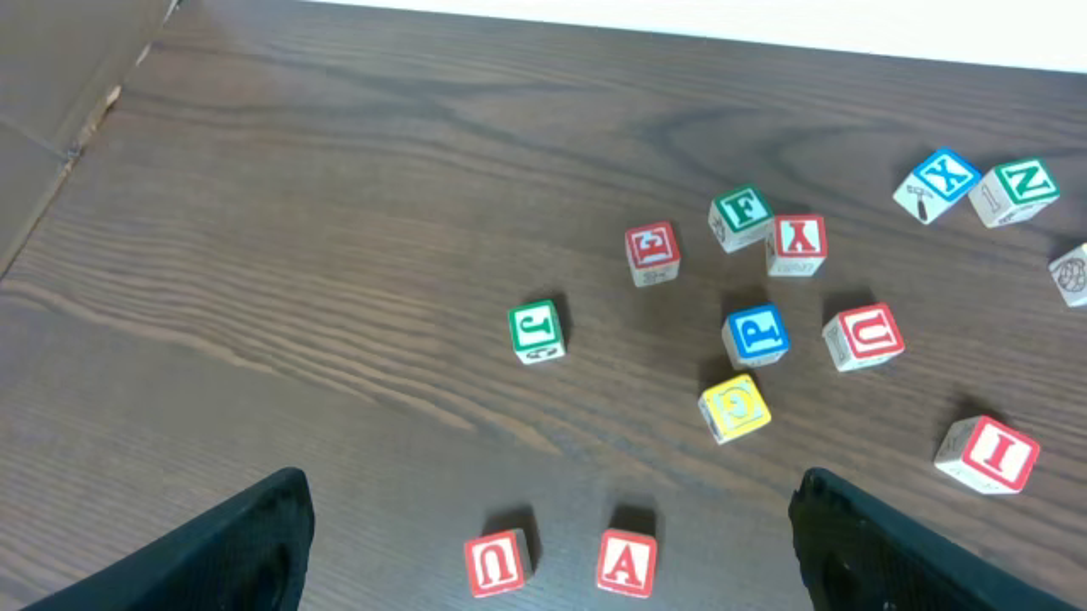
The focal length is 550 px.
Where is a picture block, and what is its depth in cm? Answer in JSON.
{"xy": [651, 240], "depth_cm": 36.5}
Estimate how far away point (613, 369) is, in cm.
37.1
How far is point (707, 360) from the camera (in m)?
0.363
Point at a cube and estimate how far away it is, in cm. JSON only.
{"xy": [1016, 189], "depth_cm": 33.9}
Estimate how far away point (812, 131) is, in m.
0.408
